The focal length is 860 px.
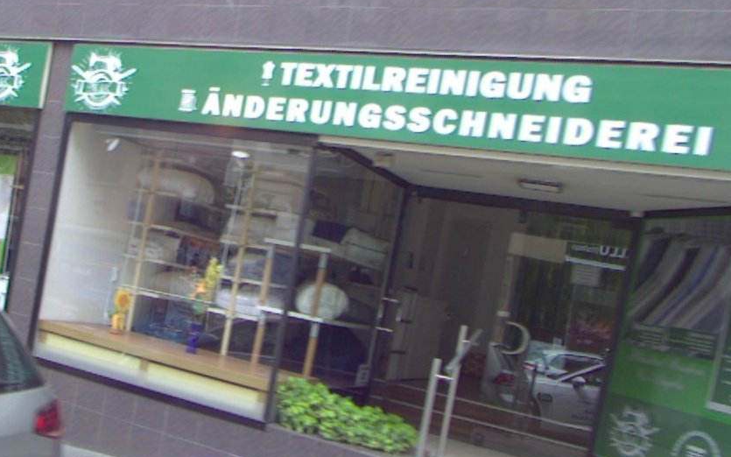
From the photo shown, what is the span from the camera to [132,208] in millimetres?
8154

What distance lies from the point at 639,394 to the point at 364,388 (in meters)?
2.32

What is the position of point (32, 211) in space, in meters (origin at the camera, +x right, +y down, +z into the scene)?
(-2.88, -0.17, 7.18)

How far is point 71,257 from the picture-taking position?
24.1ft

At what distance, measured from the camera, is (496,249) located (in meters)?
13.7

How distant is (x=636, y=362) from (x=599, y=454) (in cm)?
80

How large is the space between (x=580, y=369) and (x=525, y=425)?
121 inches

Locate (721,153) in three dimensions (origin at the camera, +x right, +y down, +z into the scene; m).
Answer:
(1.95, -0.38, 5.49)

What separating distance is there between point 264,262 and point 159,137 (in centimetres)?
158

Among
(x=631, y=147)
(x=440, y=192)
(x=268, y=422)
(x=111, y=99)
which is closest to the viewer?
(x=631, y=147)

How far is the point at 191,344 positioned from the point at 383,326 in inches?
74.3

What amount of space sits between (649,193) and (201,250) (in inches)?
160

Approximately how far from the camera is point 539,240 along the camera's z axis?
12440 mm

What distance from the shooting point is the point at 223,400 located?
637 centimetres

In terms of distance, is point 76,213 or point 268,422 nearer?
point 268,422

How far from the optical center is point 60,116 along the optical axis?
720cm

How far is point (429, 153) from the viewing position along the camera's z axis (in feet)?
20.0

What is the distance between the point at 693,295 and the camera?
7002 millimetres

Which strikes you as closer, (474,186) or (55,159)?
(55,159)

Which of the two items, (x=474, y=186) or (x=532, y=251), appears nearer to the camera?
(x=474, y=186)

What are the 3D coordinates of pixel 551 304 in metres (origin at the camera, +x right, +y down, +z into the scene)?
(2.38, 1.00, 12.21)

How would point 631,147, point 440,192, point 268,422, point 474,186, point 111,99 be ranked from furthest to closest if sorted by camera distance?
point 440,192
point 474,186
point 111,99
point 268,422
point 631,147

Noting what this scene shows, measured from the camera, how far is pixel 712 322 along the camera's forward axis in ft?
22.3
